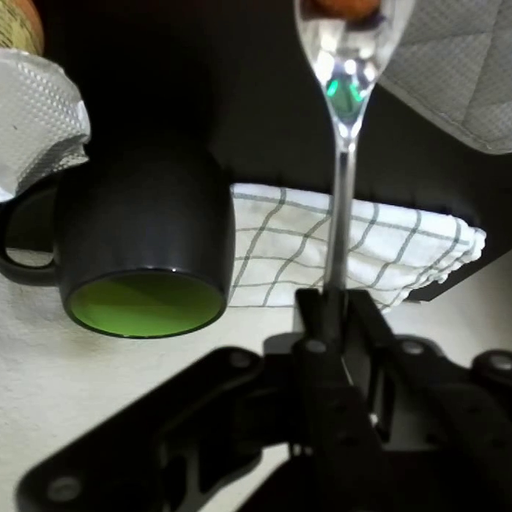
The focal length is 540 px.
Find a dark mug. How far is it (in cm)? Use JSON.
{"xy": [139, 268], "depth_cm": 25.5}
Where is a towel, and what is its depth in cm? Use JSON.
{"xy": [413, 244], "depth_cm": 43.2}
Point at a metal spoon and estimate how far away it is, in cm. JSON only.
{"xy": [348, 46], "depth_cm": 14.8}
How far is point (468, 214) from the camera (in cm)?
44.0
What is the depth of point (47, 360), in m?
0.404
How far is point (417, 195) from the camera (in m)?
0.411
